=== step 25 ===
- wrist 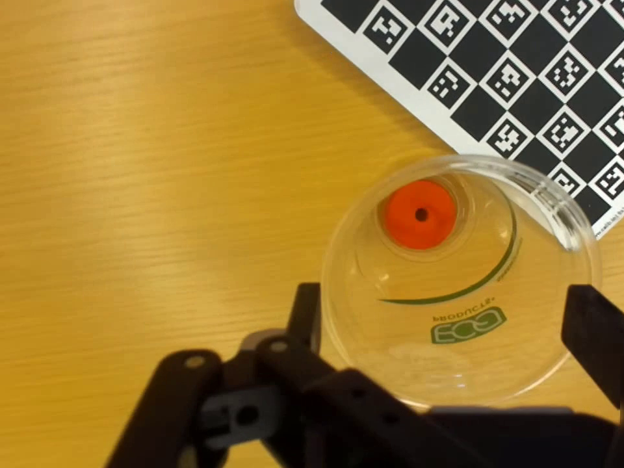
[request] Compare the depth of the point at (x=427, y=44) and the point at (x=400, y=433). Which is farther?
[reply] The point at (x=427, y=44).
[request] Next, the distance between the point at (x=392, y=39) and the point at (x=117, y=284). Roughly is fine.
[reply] 0.21m.
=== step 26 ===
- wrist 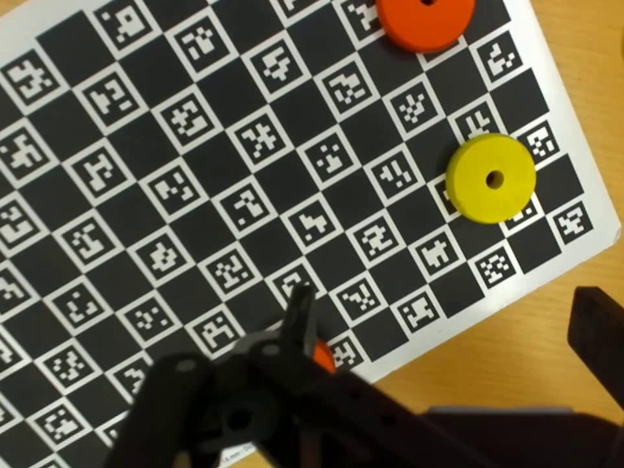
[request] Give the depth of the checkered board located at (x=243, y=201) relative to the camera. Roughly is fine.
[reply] 0.20m.
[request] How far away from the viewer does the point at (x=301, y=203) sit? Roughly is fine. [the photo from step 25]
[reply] 0.27m.
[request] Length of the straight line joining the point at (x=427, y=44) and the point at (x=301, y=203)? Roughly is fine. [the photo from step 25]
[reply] 0.11m.
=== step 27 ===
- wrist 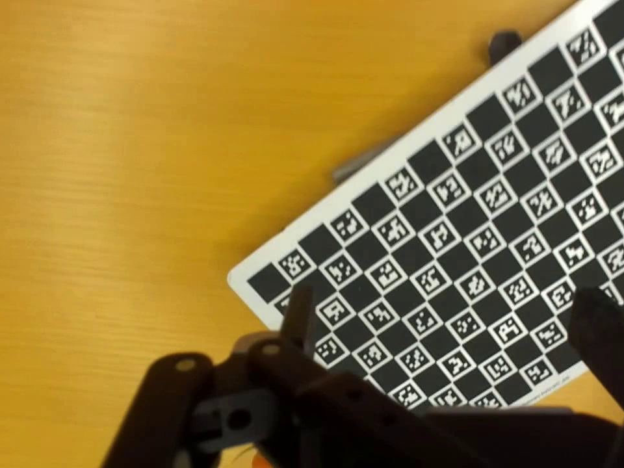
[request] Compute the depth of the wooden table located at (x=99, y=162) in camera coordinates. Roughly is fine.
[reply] 0.31m.
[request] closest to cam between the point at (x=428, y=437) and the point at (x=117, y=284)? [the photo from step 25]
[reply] The point at (x=428, y=437).
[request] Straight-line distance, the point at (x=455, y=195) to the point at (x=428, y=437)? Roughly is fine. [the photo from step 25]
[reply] 0.19m.
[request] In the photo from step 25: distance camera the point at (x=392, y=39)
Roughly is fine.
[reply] 0.22m.
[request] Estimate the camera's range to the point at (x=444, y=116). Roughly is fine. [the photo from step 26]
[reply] 0.19m.
